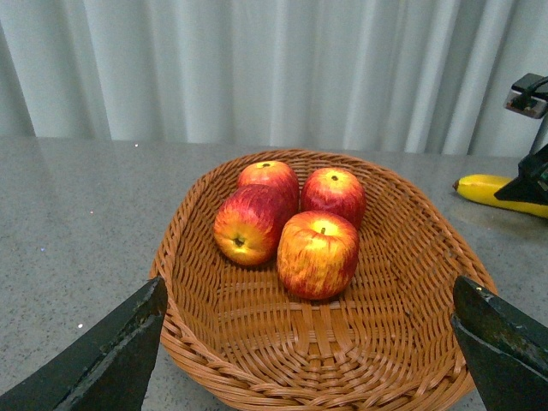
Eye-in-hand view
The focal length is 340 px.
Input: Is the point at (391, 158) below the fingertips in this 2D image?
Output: No.
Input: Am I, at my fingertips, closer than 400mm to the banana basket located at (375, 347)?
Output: Yes.
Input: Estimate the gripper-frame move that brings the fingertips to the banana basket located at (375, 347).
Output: Right 65mm, down 140mm, forward 87mm.
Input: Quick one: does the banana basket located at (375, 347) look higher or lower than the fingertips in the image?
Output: Lower.
